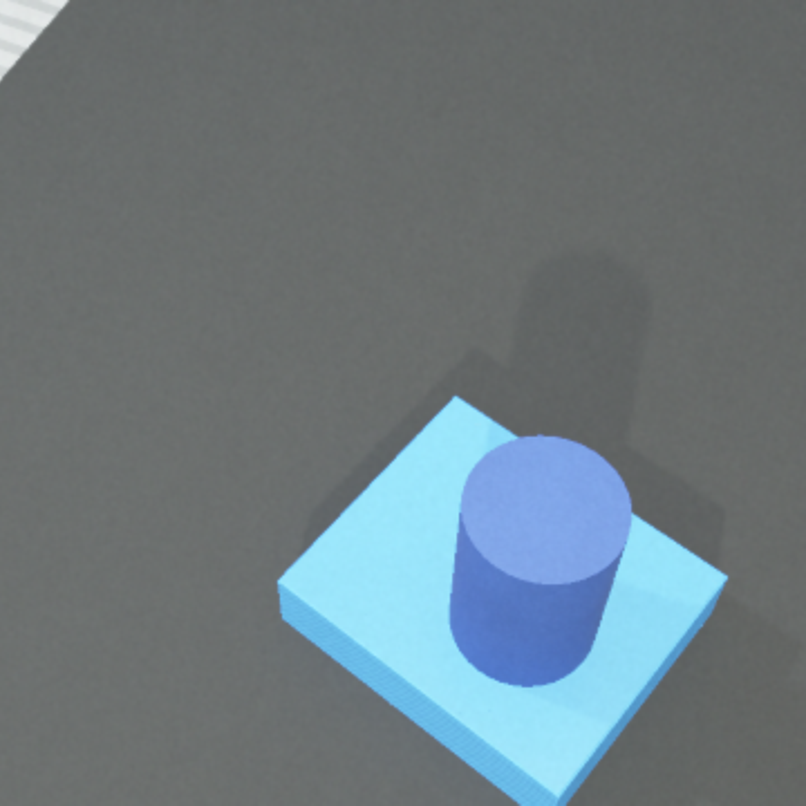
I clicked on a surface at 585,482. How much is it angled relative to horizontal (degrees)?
0
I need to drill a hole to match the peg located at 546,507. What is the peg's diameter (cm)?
3.0
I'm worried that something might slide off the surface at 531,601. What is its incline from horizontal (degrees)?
90
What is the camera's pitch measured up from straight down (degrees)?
34
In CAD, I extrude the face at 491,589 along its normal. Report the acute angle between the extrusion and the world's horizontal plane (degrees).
0
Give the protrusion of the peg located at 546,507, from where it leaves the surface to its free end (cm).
4.5
